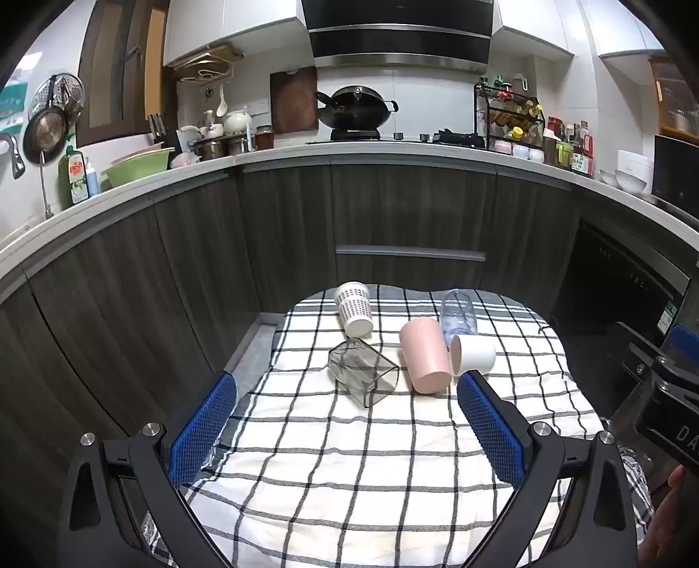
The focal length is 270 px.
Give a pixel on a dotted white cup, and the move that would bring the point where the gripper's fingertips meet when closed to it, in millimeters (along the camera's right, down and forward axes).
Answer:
(354, 308), offset (14, -14, 354)

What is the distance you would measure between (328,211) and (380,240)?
22.2cm

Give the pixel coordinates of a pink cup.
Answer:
(426, 355)

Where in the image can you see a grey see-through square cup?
(363, 372)

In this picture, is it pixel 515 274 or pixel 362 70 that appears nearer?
pixel 515 274

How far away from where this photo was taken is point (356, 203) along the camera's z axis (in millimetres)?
919

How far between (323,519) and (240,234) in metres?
1.025

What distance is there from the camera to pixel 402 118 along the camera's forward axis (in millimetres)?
1171

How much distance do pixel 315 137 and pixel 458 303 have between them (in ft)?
3.986

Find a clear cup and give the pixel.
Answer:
(459, 313)

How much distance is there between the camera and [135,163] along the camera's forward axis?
648mm

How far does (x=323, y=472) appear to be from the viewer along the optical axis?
0.906ft

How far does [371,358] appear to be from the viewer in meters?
0.387

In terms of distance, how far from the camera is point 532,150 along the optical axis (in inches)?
35.01

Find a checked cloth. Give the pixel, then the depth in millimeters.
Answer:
[349, 458], 292 millimeters

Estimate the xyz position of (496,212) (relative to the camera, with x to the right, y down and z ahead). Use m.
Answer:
(0.552, -0.309, 0.841)

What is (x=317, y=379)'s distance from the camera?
16.16 inches

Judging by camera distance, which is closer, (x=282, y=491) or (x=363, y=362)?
(x=282, y=491)

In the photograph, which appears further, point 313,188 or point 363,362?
point 313,188

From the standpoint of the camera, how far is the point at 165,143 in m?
0.920

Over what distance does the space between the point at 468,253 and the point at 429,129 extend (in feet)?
2.484

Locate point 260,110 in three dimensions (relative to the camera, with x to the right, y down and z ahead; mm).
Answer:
(-488, -1064, 1206)
